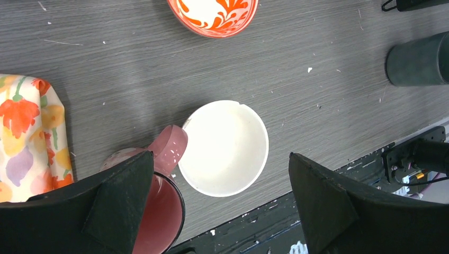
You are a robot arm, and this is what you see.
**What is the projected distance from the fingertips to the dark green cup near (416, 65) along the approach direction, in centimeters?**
25.4 centimeters

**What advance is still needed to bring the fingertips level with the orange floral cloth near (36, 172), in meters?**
0.029 meters

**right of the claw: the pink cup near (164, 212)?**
No

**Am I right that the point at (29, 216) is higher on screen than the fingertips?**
No

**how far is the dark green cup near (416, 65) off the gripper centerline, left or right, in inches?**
13.3 inches right

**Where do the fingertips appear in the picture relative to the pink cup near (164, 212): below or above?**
Above

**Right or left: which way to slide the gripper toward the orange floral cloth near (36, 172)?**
Left

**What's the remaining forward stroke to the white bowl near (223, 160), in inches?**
3.5 inches

